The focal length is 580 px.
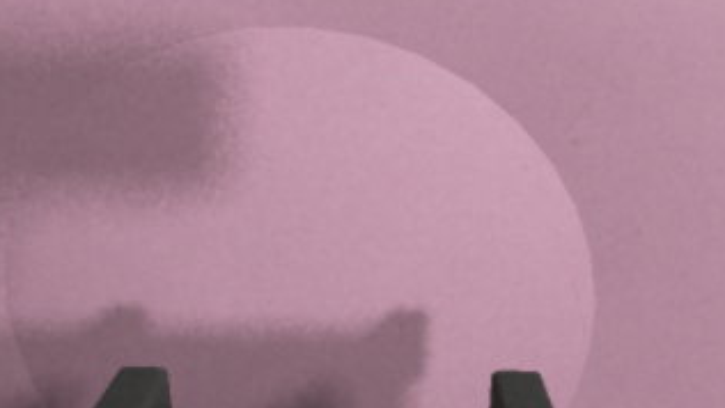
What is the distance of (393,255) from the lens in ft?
0.46

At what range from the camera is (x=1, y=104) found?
5.01 inches

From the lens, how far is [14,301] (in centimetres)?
15.2

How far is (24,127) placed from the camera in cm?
13.1

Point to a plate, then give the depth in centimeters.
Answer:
[292,150], 13.1 centimeters

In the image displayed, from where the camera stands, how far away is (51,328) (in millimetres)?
155

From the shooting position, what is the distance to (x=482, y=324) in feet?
0.48
